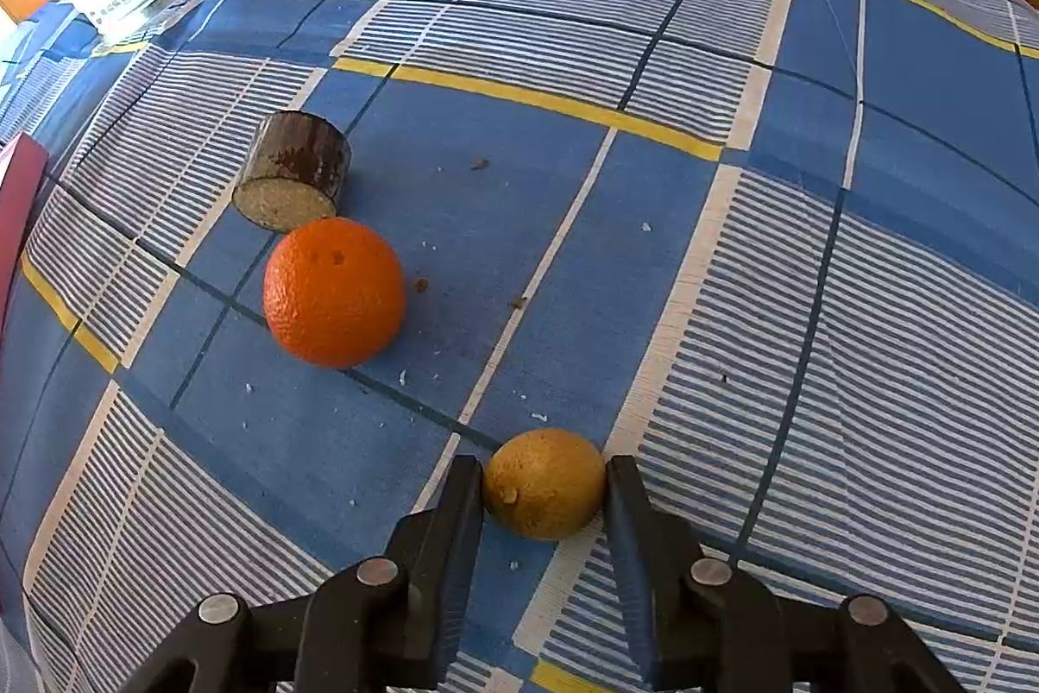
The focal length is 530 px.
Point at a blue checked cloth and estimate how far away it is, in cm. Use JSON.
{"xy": [854, 244], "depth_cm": 13.8}
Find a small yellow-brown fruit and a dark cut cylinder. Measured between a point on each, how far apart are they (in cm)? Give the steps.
Small yellow-brown fruit: pixel (544, 499), depth ≈ 10.9 cm
Dark cut cylinder: pixel (291, 172), depth ≈ 13.9 cm
Difference across the image ≈ 11.1 cm
Depth difference = 13.9 − 10.9 = 3.0 cm
Straight-line distance = √(difference across the image² + depth difference²) = √(11.1² + 3.0²) = 11.5 cm
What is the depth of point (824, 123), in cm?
15.3
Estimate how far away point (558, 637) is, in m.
0.111
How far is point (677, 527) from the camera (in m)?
0.093
